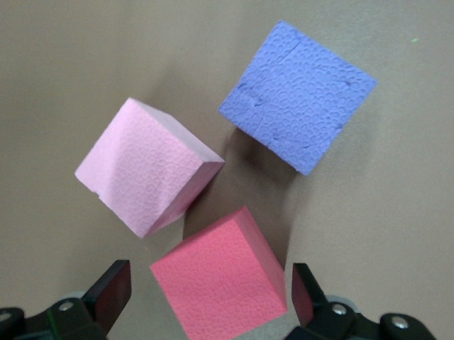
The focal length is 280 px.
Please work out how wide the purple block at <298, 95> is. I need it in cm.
It's about 6.0 centimeters across.
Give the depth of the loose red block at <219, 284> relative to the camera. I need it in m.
I'd estimate 0.156 meters.
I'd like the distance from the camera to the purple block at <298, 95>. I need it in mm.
Roughly 145 millimeters.
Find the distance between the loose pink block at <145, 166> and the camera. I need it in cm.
The camera is 15.9 centimeters from the loose pink block at <145, 166>.
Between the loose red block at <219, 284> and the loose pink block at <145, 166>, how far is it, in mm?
80 millimeters or so.
